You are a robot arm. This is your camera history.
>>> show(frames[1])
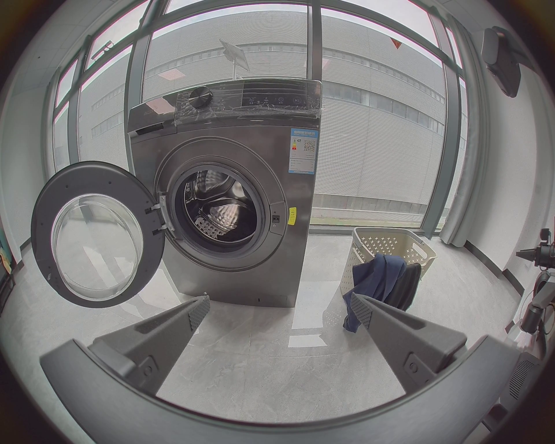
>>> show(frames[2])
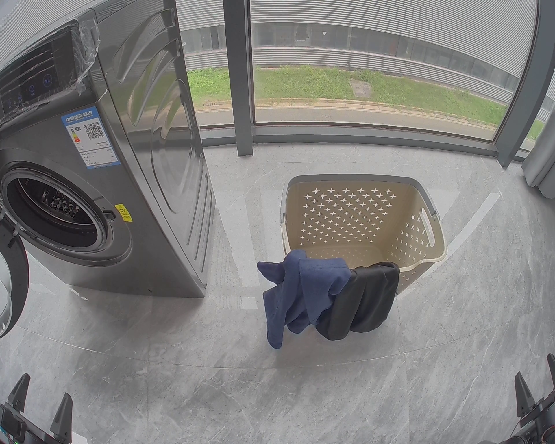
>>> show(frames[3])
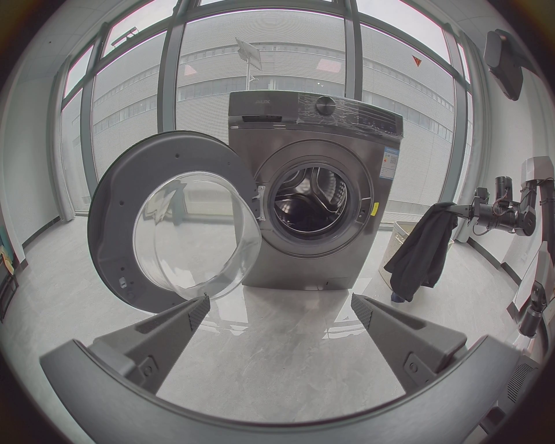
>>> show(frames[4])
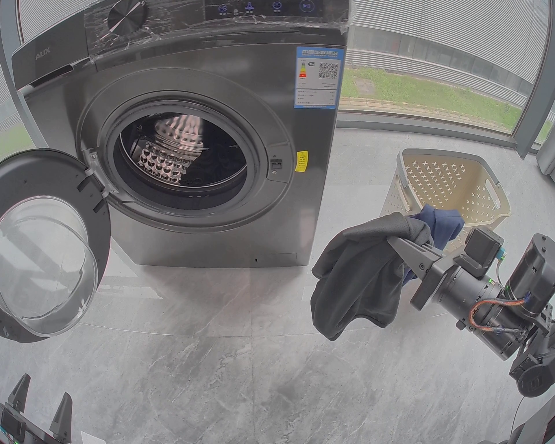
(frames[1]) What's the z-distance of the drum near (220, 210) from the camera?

0.705m.

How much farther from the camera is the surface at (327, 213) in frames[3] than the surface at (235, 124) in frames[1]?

0.516m.

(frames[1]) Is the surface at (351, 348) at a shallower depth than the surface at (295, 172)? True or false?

False.

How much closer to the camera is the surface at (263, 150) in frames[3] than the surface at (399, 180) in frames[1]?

0.679m.

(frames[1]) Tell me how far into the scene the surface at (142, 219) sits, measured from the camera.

0.366m.

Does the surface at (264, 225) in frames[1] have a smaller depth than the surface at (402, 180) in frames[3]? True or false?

True.

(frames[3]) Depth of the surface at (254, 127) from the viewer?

0.407m.

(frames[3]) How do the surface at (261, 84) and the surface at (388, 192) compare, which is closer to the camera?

The surface at (388, 192).

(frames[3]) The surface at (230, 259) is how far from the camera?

0.426m.

